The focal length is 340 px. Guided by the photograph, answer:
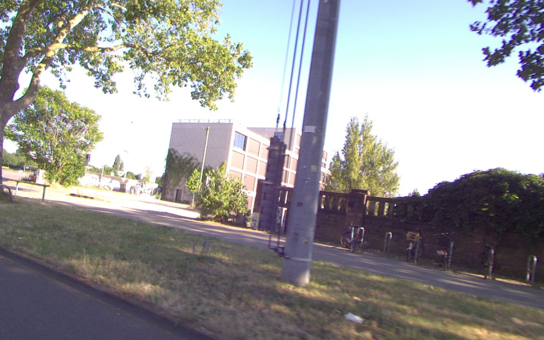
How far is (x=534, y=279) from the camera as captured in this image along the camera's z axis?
9907 mm

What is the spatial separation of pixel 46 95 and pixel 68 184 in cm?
874

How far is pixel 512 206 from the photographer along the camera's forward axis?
38.5ft

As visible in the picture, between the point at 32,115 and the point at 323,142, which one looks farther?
the point at 32,115

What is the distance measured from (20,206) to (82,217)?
2718 millimetres

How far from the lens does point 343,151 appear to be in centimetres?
2855

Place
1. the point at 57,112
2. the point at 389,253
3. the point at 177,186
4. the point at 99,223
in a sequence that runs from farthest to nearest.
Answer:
the point at 177,186 > the point at 57,112 > the point at 389,253 > the point at 99,223

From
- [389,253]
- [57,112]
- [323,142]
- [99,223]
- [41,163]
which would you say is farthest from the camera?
[41,163]

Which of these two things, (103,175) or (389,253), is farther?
(103,175)

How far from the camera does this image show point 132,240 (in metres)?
7.66

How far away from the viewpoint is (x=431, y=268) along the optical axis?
10.9 m

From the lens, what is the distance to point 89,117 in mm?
33723

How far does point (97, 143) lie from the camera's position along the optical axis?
3410 cm

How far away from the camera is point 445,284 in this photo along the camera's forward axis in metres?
8.36

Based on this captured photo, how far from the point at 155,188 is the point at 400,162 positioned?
47946 mm

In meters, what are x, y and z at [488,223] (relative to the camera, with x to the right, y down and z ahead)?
(7.64, 1.85, 12.28)

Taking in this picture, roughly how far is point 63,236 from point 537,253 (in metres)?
14.2

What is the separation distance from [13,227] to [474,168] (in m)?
14.0

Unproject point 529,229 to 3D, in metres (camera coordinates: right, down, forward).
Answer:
(8.68, 1.95, 11.75)

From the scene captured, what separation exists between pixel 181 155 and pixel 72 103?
29.8 metres

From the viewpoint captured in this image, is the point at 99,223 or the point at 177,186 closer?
the point at 99,223

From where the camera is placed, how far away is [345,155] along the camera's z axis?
27.9m

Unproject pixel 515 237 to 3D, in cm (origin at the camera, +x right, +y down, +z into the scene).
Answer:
(842, 226, 1202)
